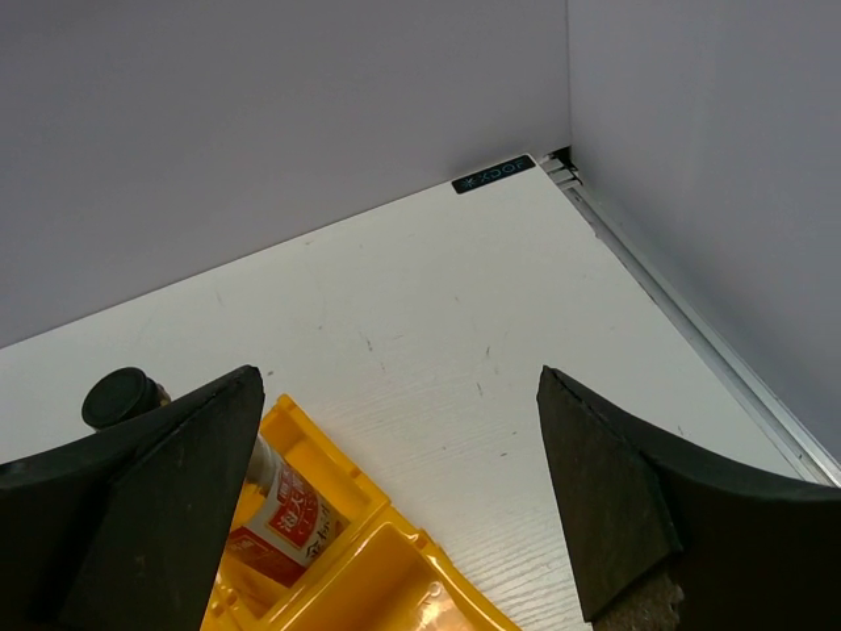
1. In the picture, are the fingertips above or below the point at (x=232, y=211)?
below
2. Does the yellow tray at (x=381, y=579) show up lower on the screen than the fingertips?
yes
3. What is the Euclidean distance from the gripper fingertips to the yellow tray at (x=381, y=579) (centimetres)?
27.1 cm
